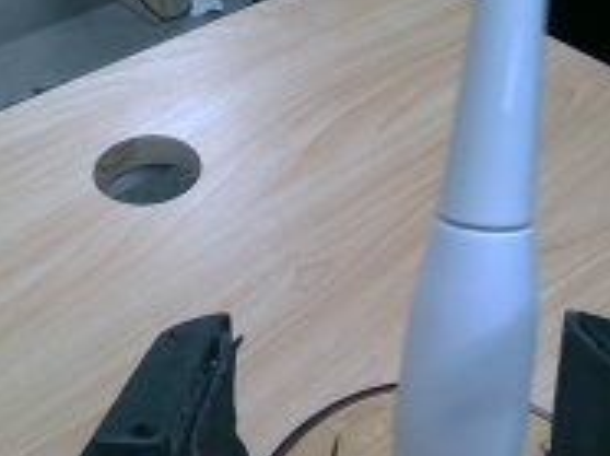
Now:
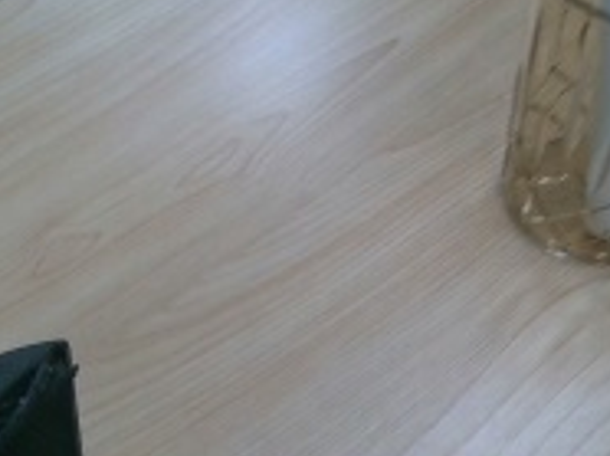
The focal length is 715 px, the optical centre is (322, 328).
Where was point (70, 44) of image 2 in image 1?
out of view
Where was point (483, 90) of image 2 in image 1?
out of view
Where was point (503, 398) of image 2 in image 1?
out of view
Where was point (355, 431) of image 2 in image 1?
out of view
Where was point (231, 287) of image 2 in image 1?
out of view
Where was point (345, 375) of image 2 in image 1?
out of view
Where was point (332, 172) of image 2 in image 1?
out of view
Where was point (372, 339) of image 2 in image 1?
out of view
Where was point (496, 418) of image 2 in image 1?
out of view
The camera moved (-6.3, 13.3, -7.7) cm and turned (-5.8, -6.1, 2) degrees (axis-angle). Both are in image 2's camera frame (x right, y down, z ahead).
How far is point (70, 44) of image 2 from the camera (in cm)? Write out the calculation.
In image 1: out of view, so can't triangulate
Depth by eye ≈ 35.8 cm
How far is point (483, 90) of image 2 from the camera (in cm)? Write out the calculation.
In image 1: out of view, so can't triangulate
Depth by eye ≈ 32.1 cm
